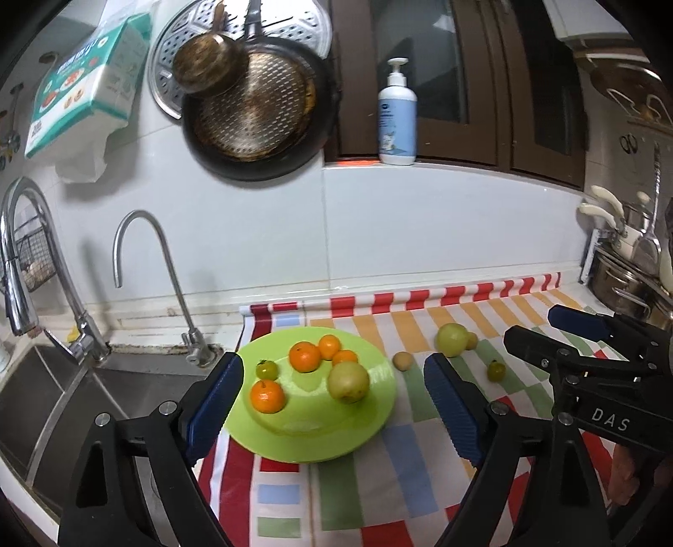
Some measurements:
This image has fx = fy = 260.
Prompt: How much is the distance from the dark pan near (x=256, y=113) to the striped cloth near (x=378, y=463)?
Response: About 41.8 centimetres apart.

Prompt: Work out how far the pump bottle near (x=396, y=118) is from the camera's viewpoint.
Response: I'd say 32.1 centimetres.

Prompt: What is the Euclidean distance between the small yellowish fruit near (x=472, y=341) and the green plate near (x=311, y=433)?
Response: Estimated: 25.7 centimetres.

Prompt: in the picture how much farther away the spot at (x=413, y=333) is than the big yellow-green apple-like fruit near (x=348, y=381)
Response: The spot at (x=413, y=333) is 12.8 centimetres farther back.

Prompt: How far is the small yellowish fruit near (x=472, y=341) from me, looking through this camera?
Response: 33.5 centimetres.

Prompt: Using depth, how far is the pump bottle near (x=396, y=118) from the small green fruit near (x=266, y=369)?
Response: Around 39.7 centimetres, point to point.

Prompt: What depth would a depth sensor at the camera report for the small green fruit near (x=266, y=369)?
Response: The small green fruit near (x=266, y=369) sits about 29.8 centimetres away.

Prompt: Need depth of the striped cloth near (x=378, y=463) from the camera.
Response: About 21.0 centimetres from the camera.

